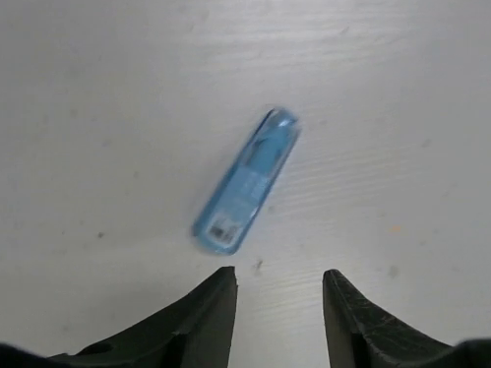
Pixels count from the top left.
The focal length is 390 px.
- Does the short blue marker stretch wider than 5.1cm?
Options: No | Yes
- No
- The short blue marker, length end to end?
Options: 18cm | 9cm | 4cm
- 9cm
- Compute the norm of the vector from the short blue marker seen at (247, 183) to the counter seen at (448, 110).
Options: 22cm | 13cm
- 13cm
